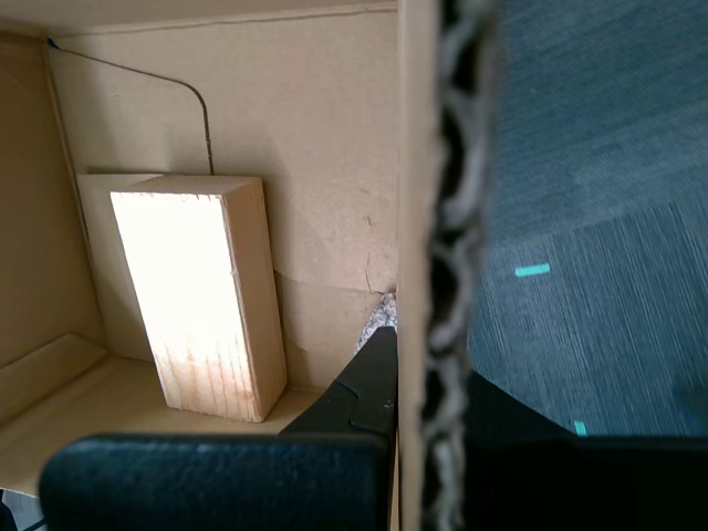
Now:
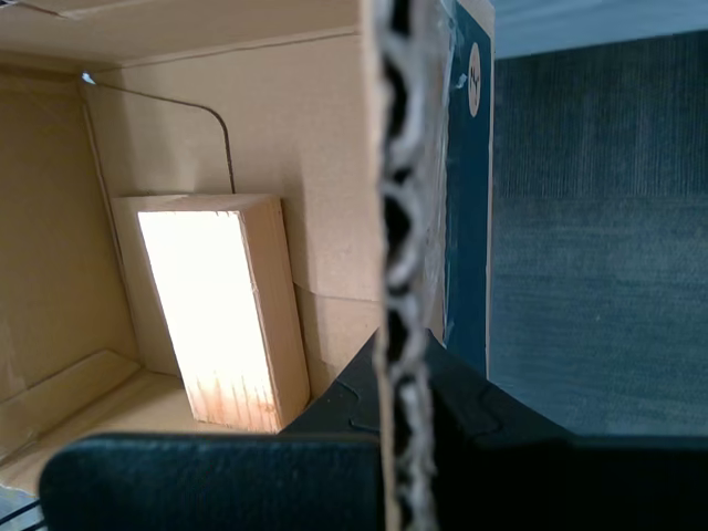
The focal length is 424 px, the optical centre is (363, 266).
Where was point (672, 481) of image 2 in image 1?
on the gripper
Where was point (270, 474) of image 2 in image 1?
on the gripper
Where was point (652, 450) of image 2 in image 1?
on the gripper
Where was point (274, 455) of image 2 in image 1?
on the gripper
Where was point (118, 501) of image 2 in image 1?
on the gripper
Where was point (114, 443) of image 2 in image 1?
on the gripper
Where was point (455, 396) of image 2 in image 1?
on the gripper
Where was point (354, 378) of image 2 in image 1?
on the gripper
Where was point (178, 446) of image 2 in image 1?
on the gripper
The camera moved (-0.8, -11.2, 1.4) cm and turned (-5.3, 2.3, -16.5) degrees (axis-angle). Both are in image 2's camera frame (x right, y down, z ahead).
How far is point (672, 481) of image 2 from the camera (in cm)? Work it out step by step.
Same point in image 1: it moves with the camera, so can't triangulate
Depth ≈ 3.4 cm
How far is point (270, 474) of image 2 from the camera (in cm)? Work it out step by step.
Same point in image 1: it moves with the camera, so can't triangulate
Depth ≈ 3.3 cm
